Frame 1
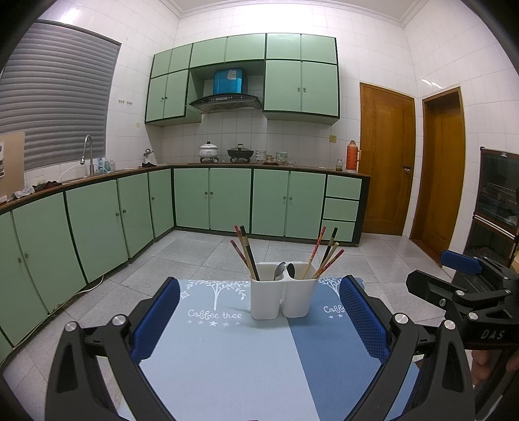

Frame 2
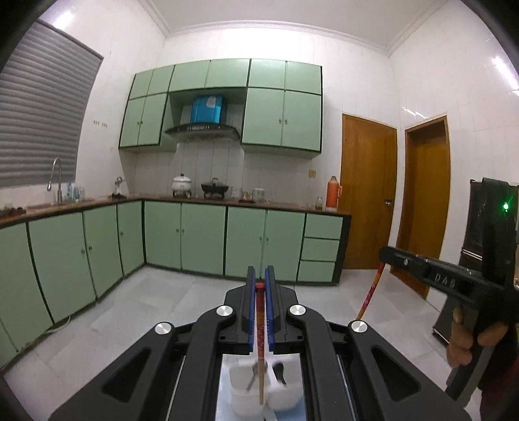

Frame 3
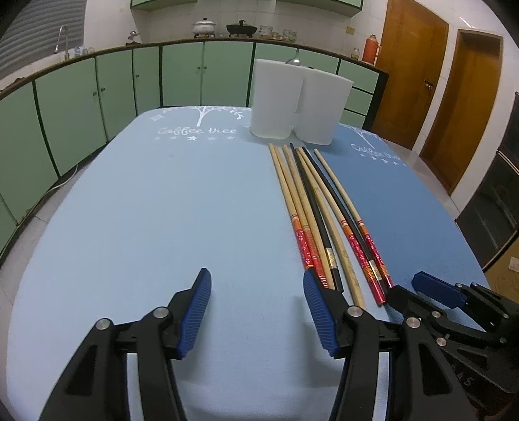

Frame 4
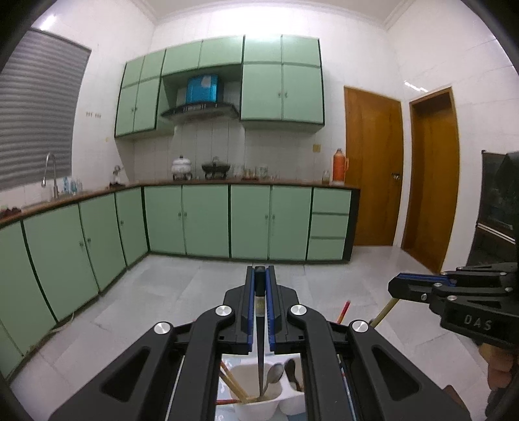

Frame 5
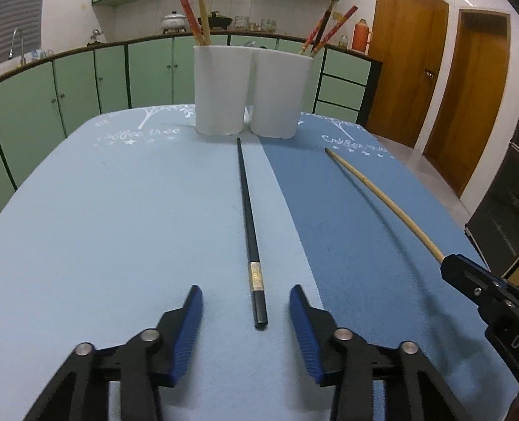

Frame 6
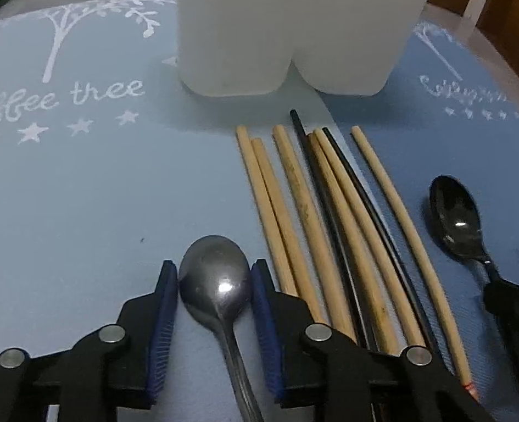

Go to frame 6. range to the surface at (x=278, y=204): 15 cm.
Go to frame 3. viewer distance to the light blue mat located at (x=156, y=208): 18 cm.
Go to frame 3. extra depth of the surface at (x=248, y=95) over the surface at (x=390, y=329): 166 cm.
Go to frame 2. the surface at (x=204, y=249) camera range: 192 cm.
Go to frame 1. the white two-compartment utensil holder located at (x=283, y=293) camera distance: 42 cm.
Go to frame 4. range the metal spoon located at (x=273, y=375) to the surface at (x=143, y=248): 205 cm.
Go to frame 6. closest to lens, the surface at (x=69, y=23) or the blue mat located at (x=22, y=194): The blue mat located at (x=22, y=194).
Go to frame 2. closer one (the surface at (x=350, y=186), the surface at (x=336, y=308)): The surface at (x=336, y=308).
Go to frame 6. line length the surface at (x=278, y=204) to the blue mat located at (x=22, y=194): 12 cm.
